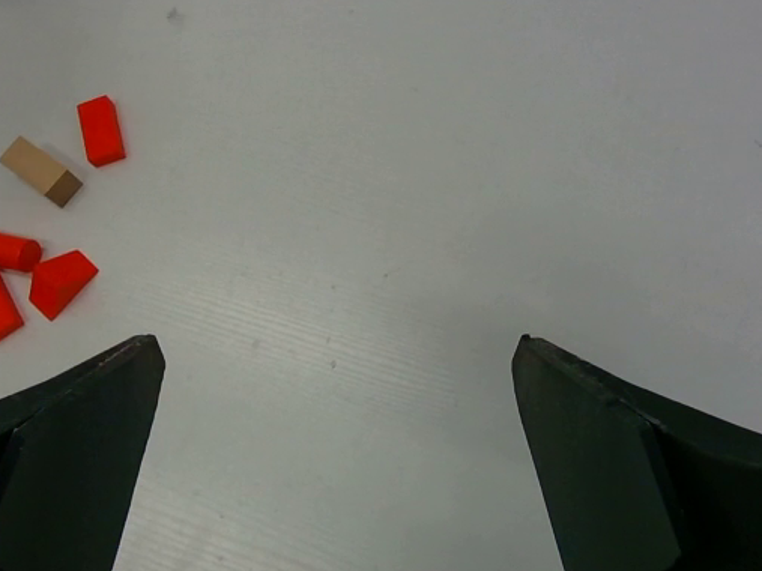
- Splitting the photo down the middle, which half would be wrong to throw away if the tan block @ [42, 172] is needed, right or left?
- left
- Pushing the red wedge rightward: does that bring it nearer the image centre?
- yes
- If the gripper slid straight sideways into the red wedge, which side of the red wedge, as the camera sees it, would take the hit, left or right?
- right
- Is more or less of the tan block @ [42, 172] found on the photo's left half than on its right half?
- more
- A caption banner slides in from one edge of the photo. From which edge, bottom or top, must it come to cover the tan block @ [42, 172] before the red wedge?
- top
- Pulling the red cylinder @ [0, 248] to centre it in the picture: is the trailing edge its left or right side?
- left
